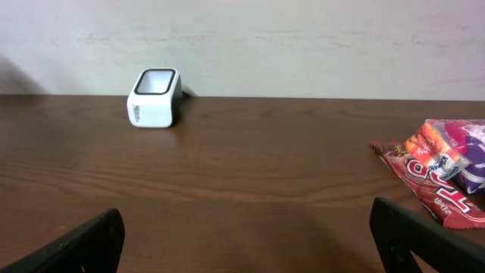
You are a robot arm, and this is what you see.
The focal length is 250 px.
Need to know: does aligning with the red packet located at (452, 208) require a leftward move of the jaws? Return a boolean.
false

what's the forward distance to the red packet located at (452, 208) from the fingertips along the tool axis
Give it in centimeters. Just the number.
14.7

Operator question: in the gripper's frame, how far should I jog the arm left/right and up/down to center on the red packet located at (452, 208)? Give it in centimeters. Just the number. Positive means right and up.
(24.0, -12.0)

